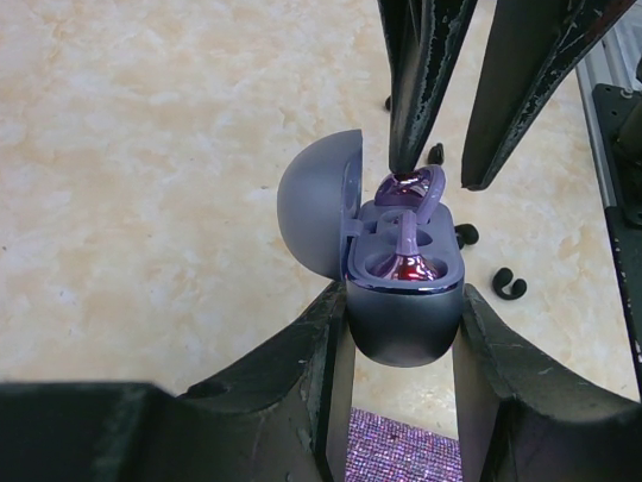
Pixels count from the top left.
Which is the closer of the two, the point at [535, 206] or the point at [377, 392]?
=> Of the point at [535, 206] and the point at [377, 392], the lower depth value goes to the point at [377, 392].
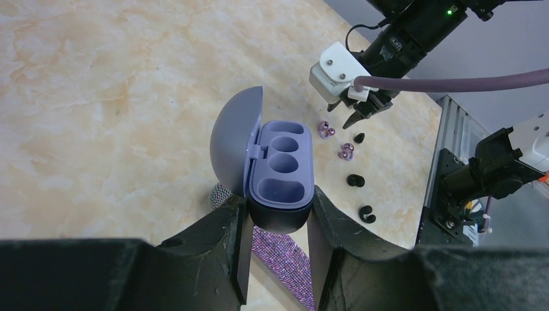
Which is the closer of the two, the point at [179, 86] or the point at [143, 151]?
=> Of the point at [179, 86] and the point at [143, 151], the lower depth value goes to the point at [143, 151].
